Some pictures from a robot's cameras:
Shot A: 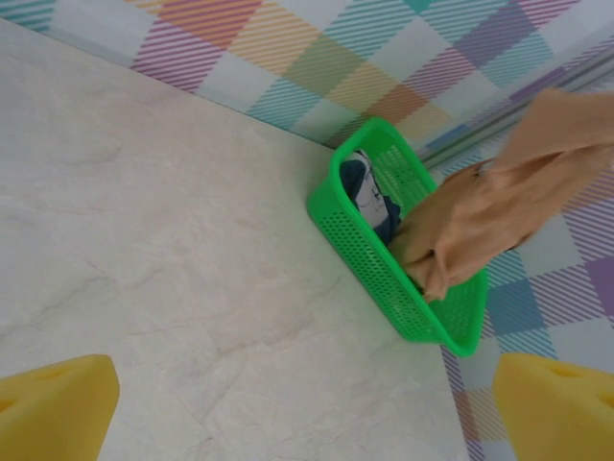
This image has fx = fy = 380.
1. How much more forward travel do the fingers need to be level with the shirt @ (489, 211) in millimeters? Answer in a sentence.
Moving straight along its axis, the tool tip reaches the level of the shirt @ (489, 211) after 361 mm.
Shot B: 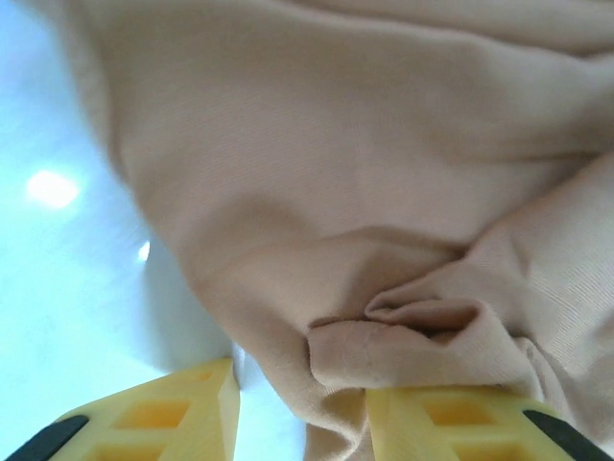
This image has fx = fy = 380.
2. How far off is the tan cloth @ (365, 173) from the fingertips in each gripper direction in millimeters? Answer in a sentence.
The move that takes the tool tip to the tan cloth @ (365, 173), in its own frame, is 12 mm right, 50 mm up and 5 mm forward.
